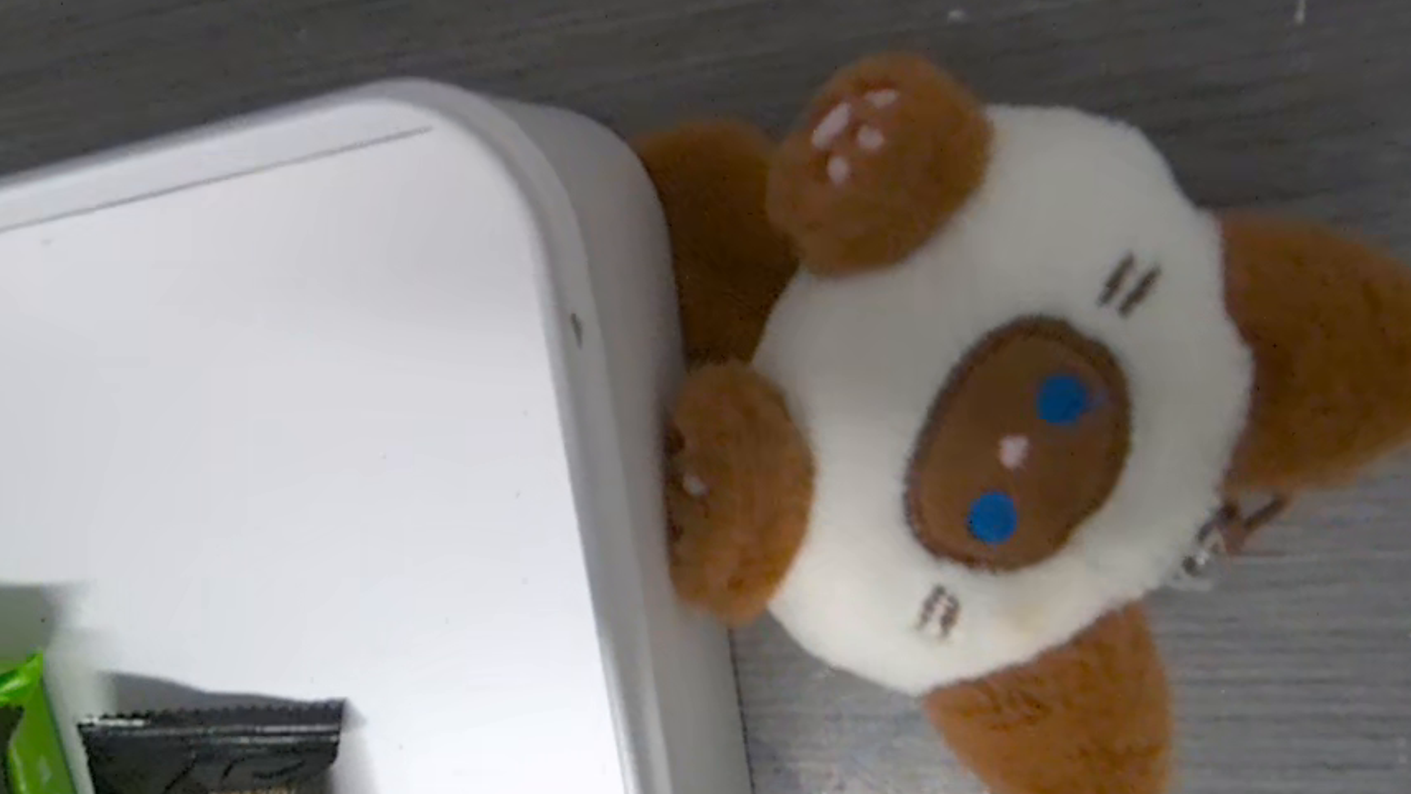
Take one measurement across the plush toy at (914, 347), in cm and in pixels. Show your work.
Real size: about 9.1 cm
Edges: (650, 175), (1224, 549)
Size in pixels = sqrt((1224 - 650)^2 + (549 - 175)^2) = 685 px
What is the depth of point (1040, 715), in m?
0.14
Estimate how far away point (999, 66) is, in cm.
16.0
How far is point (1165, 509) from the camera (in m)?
0.13
